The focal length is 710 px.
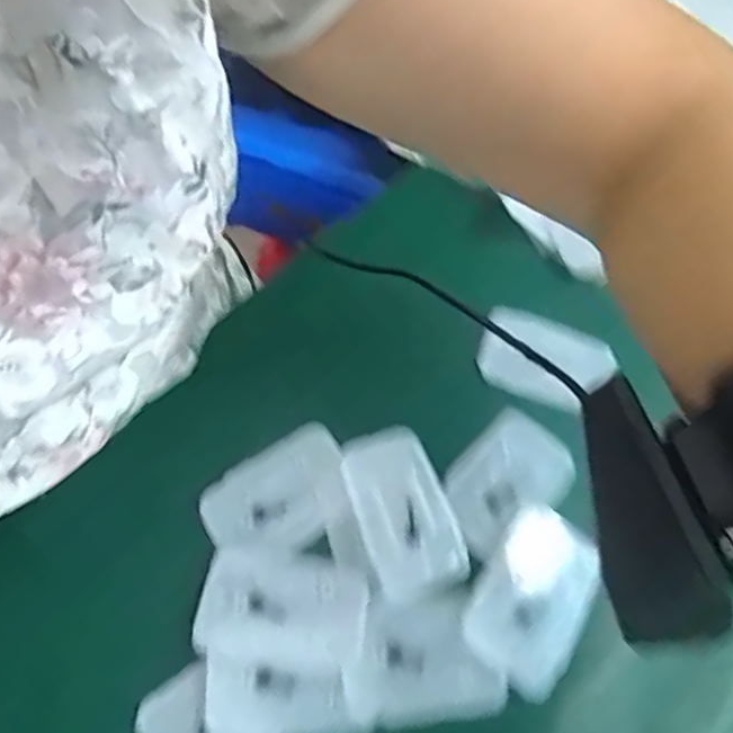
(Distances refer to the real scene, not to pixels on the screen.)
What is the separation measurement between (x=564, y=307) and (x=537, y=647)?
0.597ft

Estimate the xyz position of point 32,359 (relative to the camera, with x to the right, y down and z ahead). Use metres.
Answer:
(-0.092, -0.003, 0.198)

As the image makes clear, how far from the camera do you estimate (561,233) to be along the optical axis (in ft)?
1.345

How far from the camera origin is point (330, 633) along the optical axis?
1.021ft

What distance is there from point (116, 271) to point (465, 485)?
0.210 metres

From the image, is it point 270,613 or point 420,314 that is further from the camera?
point 420,314

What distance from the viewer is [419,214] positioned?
45.1cm

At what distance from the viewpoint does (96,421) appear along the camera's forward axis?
0.765 ft

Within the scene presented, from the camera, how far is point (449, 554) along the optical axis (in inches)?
13.15

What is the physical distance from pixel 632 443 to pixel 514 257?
9.17 inches

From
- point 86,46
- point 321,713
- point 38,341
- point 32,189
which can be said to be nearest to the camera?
point 86,46

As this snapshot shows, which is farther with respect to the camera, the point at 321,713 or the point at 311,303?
the point at 311,303

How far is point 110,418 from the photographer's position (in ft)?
0.777

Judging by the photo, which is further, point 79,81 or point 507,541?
point 507,541

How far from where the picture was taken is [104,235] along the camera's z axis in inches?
7.24

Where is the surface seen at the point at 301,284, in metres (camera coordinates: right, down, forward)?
(-0.042, -0.054, 0.457)

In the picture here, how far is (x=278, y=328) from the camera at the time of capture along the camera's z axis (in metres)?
0.463

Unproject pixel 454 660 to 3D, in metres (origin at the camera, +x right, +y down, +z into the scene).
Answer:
(0.038, 0.123, 0.315)

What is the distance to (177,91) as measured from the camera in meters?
0.165

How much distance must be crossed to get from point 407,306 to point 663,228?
24.6 cm

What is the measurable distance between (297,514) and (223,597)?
4.7 cm

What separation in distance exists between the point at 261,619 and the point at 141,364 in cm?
13.1

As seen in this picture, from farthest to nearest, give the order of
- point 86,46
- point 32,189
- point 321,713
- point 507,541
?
point 507,541
point 321,713
point 32,189
point 86,46
